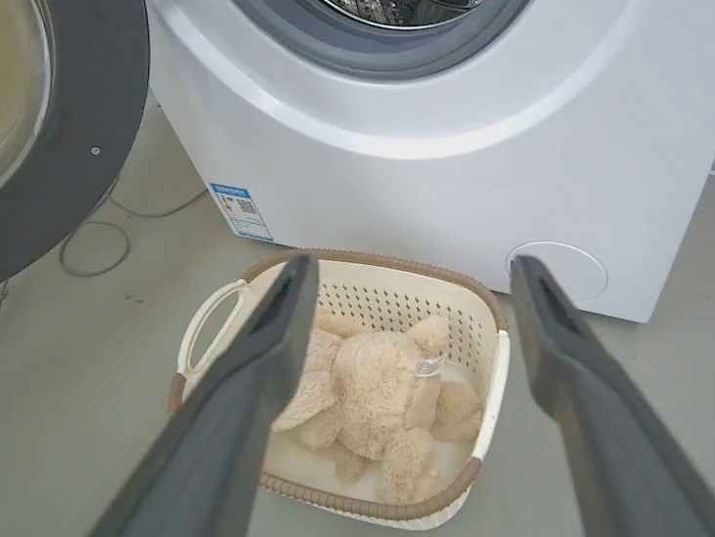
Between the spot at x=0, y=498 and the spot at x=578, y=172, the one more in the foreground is the spot at x=578, y=172.
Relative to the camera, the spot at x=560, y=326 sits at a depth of 8.9cm.
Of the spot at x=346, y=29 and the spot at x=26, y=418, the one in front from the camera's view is the spot at x=346, y=29.
